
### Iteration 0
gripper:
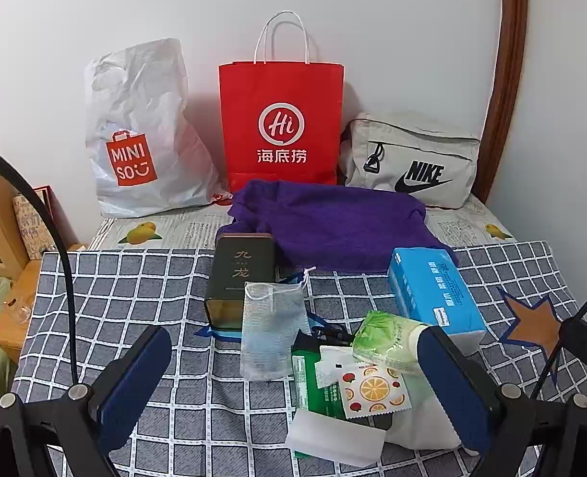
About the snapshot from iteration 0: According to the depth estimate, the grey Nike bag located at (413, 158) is 56.6 centimetres from the camera.

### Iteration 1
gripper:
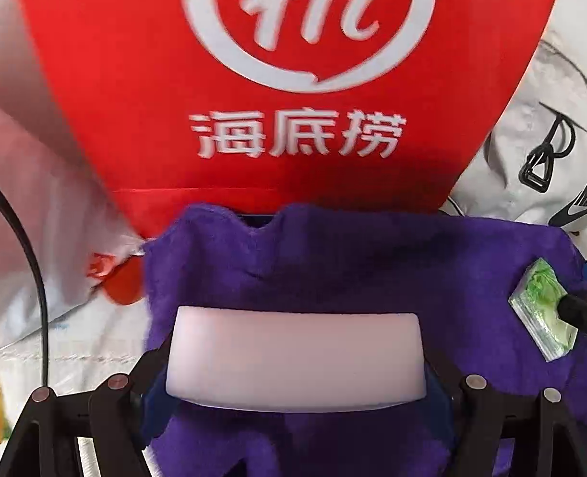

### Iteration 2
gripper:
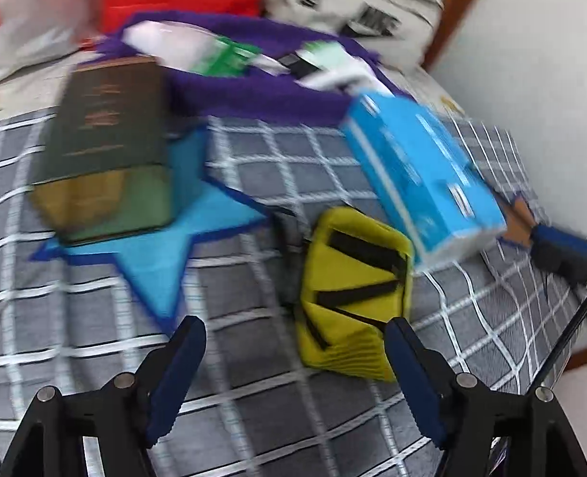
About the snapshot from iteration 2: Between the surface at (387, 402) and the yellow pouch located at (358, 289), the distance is 7.6 centimetres.
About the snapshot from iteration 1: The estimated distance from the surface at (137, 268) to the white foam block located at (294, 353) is 14.6 centimetres.
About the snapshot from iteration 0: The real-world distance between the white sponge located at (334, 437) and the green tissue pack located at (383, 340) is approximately 10.5 centimetres.
